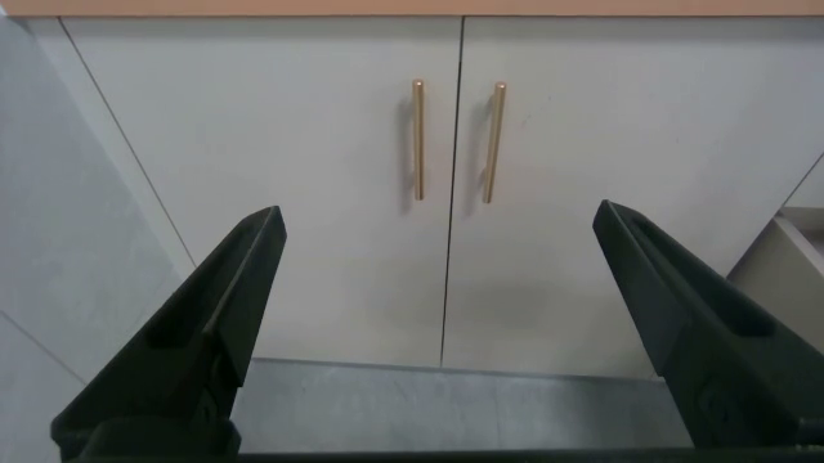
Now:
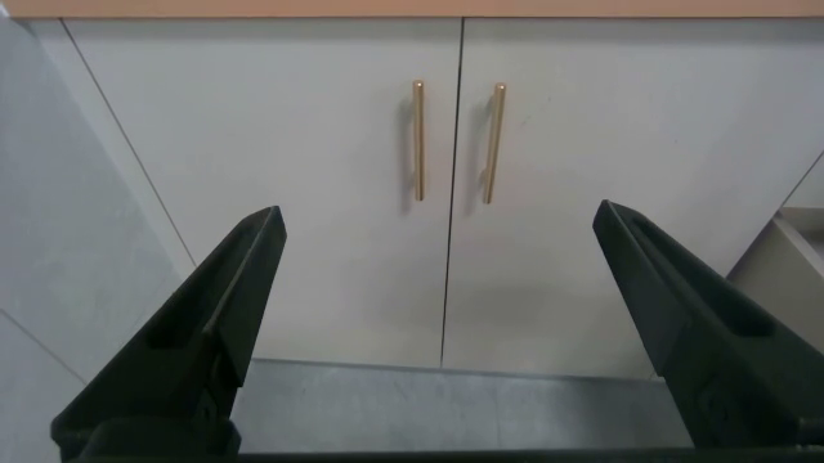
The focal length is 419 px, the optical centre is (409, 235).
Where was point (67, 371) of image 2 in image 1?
[66, 371]
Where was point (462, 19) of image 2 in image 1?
[463, 18]
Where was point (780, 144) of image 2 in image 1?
[782, 144]
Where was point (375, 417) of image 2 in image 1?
[375, 416]
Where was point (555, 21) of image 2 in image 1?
[556, 20]
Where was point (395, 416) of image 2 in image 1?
[395, 415]
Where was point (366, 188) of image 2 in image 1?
[365, 188]
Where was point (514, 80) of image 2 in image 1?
[514, 79]
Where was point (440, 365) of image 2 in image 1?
[440, 365]
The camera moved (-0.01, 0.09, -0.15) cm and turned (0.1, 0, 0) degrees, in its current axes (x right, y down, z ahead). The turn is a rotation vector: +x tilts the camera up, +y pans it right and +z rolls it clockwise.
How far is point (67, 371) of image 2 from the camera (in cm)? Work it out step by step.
Match in image 1: (66, 371)
Lens distortion: small
Corrected for the turn = (66, 371) rotated by (-0.1, 0, 0) degrees = (66, 372)
Disparity in x = 66 - 67 = -1 px, too small to triangulate
Depth by eye ≈ 46.0 cm
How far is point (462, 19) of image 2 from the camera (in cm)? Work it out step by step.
Match in image 1: (463, 18)
Lens distortion: small
Corrected for the turn = (463, 18) rotated by (-0.1, 0, 0) degrees = (463, 19)
Disparity in x = 463 - 462 = 1 px, too small to triangulate
Depth by eye ≈ 37.0 cm
